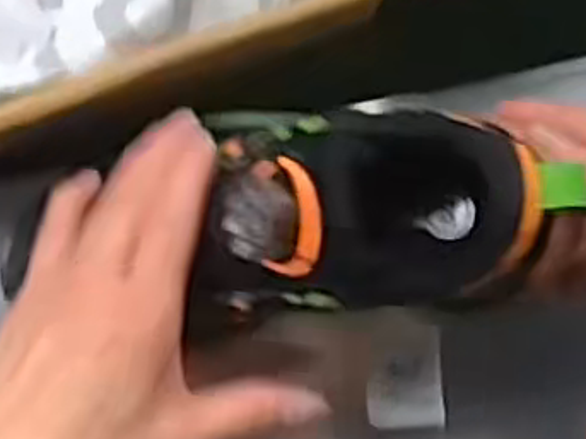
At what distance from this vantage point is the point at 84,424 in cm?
39.0

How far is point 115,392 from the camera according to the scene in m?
0.395

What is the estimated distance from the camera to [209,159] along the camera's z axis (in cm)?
42.9

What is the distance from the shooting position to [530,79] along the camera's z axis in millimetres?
548

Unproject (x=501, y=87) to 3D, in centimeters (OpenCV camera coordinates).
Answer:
(10.5, -6.6, 54.6)

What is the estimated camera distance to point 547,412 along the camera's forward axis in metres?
0.719

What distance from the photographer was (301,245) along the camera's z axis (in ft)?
1.235

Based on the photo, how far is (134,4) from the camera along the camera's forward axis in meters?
0.482

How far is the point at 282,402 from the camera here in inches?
16.88

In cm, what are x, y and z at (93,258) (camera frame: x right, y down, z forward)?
(-7.2, 1.3, 42.1)

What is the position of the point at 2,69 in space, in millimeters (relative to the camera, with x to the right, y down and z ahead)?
(-120, -64, 481)

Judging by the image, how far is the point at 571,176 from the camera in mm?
363
